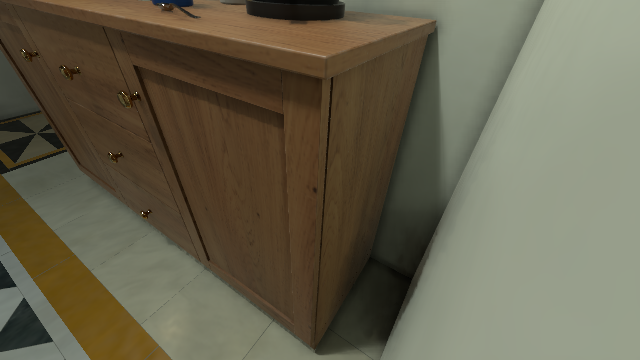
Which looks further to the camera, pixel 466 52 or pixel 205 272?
pixel 205 272

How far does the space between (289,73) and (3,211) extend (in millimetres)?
1612

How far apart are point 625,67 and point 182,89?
0.488m

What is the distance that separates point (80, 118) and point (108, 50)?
48.6 cm

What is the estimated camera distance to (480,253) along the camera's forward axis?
0.436ft

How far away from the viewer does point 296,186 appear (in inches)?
14.77

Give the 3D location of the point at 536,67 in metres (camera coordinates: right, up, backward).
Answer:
(0.178, 0.093, -0.211)

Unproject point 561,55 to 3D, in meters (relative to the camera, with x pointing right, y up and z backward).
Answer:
(0.135, 0.070, -0.143)

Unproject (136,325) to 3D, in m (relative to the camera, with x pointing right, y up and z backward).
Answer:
(-0.560, -0.444, -0.784)

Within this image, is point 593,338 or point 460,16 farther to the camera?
point 460,16

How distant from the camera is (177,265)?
3.118 feet

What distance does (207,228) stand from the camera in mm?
697

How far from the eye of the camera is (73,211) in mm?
1140

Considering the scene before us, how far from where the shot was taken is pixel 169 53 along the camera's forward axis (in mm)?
383

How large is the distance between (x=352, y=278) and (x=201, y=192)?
550 millimetres

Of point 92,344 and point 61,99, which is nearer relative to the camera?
point 92,344

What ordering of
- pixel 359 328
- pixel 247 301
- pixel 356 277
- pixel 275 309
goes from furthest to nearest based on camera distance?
pixel 356 277 → pixel 247 301 → pixel 359 328 → pixel 275 309

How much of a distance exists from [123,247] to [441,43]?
1.248m

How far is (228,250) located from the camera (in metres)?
0.693

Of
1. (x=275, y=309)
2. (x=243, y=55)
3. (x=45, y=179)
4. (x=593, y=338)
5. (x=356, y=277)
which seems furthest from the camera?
(x=45, y=179)

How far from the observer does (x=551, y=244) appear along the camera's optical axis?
6.6 cm

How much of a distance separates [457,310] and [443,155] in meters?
0.588

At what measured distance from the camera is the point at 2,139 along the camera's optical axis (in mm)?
1582
